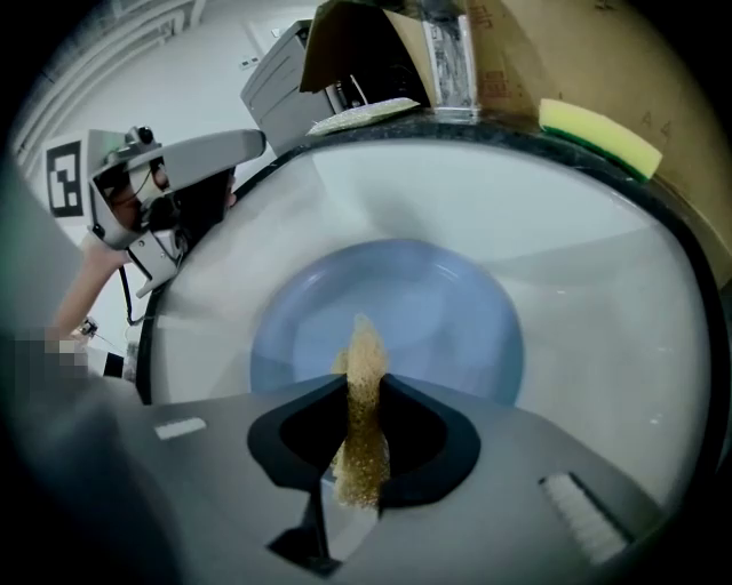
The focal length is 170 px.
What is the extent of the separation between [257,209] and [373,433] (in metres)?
0.300

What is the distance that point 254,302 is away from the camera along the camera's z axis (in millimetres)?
230

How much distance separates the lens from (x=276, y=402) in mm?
61

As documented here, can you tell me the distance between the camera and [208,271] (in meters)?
0.188

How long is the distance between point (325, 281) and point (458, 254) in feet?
0.553

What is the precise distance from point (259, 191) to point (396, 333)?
27.5cm

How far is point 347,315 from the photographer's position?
0.206m

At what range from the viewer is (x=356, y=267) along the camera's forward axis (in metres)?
0.225

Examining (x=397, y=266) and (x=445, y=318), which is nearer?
(x=445, y=318)

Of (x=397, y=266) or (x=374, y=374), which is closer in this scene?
(x=374, y=374)

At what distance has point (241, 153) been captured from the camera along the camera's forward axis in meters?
0.090

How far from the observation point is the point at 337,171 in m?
0.221

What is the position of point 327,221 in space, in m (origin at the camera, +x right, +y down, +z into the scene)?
(-0.068, -0.113, 0.274)

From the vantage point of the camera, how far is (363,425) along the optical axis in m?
0.087

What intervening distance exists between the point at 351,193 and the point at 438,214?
0.135 metres

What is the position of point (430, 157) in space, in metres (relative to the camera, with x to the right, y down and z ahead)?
(0.057, -0.120, 0.130)

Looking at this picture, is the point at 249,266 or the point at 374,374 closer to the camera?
the point at 374,374

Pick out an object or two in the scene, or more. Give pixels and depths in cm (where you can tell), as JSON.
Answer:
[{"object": "white sink", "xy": [595, 264]}, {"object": "sponge", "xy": [363, 354], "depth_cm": 10.1}, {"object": "plate", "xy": [456, 331]}]
